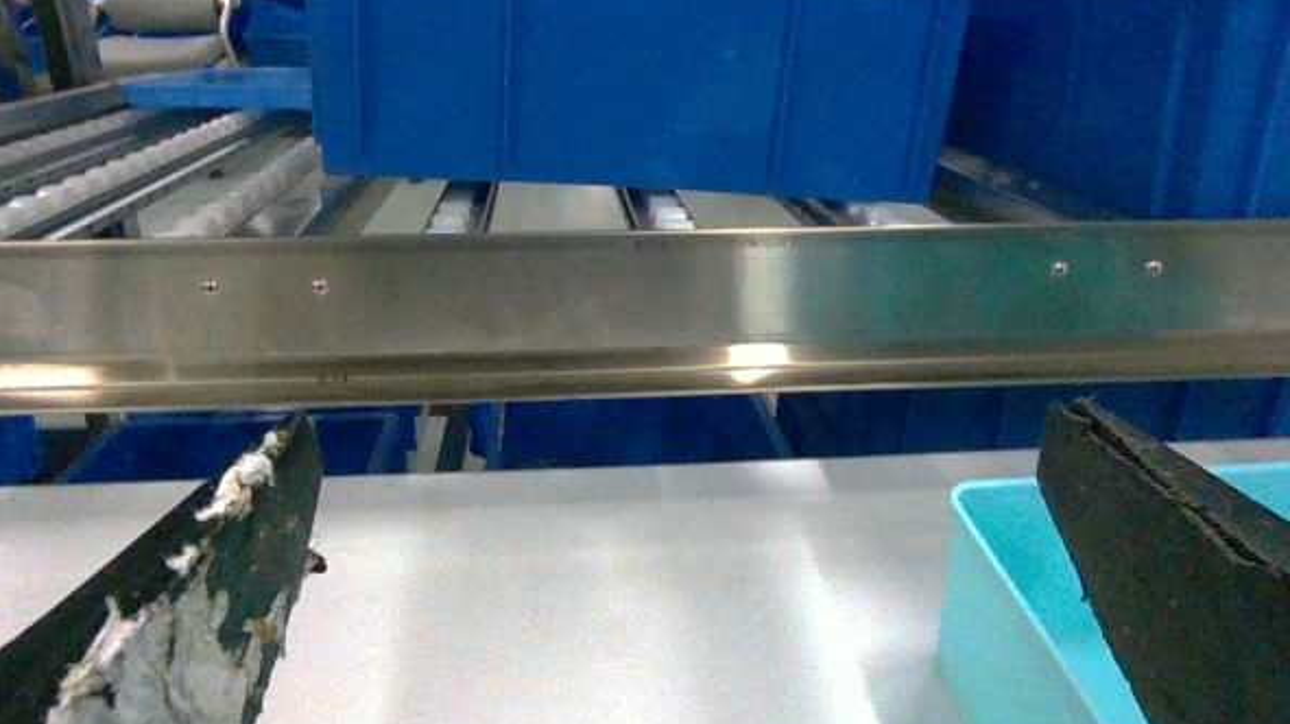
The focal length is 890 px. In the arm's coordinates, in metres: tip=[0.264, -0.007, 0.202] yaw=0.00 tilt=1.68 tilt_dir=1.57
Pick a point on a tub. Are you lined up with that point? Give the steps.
Tub: at (1029, 620)
Where the gripper would land, going straight down: below the picture
Gap right in the picture ≈ 0.157 m
Gap up in the picture ≈ 0.165 m
Picture right, in the arm's axes = (cos(yaw), sin(yaw)) = (cos(0.00), sin(0.00)) = (1.000, 0.000)
Picture up, in the arm's axes = (-sin(yaw), cos(yaw)) = (0.000, 1.000)
Move = gap right * picture right + gap up * picture up = 0.157 * (1.000, 0.000) + 0.165 * (0.000, 1.000) = (0.157, 0.165) m
Target = tip + move = (0.264, -0.007) + (0.157, 0.165) = (0.421, 0.158) m
Length of the move = sqrt(0.157^2 + 0.165^2) = 0.228 m
Lined up (within 0.02 m)? 0.228 >= 0.02, so no
